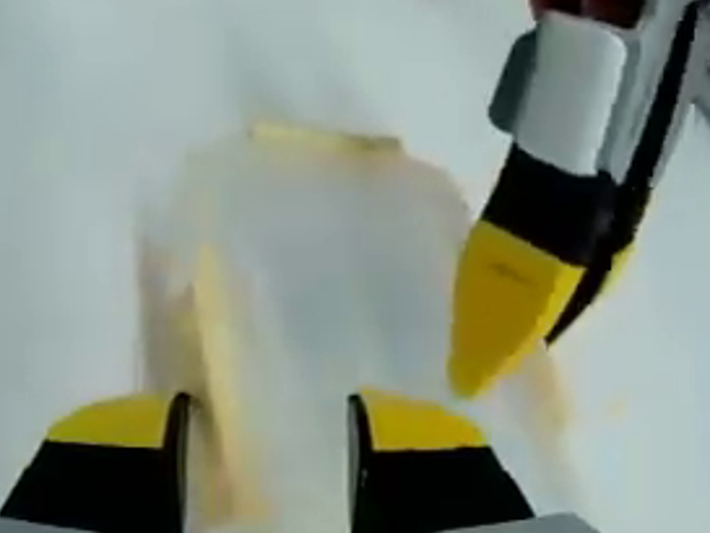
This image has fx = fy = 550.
Any idea how far the surface at (612, 531) is from the surface at (237, 339)? No need to be exact.
Answer:
approx. 9 inches
What's the z-distance of the surface at (602, 84) from the camera? No need to be exact.
Answer:
approx. 4 inches
Less than 13 inches from the camera: is that where the surface at (612, 531) is?
Answer:
yes
Depth of the surface at (334, 131) minus depth of the surface at (237, 339)? No need to be exact.
Answer:
approx. 4 inches
What is the direct line distance between the surface at (334, 131) and the surface at (433, 120)? No need to be exact.
Answer:
approx. 3 inches
Camera-to-surface at (128, 110) range? No need to be exact.
Answer:
approx. 10 inches
The surface at (193, 523) from the surface at (128, 110), distance? No need to be exact.
Answer:
approx. 8 inches
